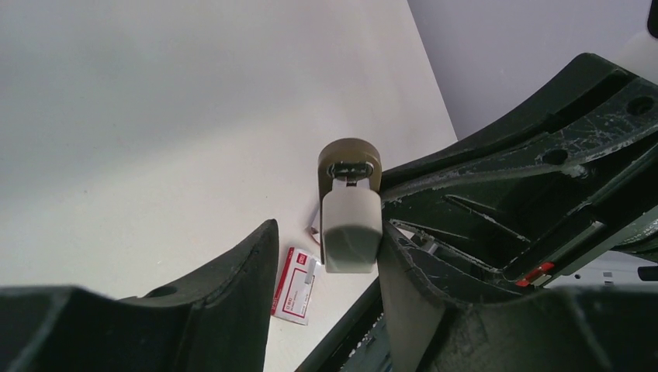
So how far away from us is the spot at (381, 260) in this picture (inches)?
5.0 in
Give the depth of the spot at (25, 36) relative to the camera. (Unit: inches)
8.8 in
Tell me the distance from the camera to the spot at (377, 191). (Unit: inches)
5.6 in
From the spot at (168, 234), how far is the spot at (87, 26) (inches)?
6.6 in
For this photo, is the spot at (232, 129) or the spot at (87, 26) closer to the camera?
The spot at (87, 26)
Straight-line distance, the spot at (25, 36) to the spot at (381, 260) (inches)?
10.9 in
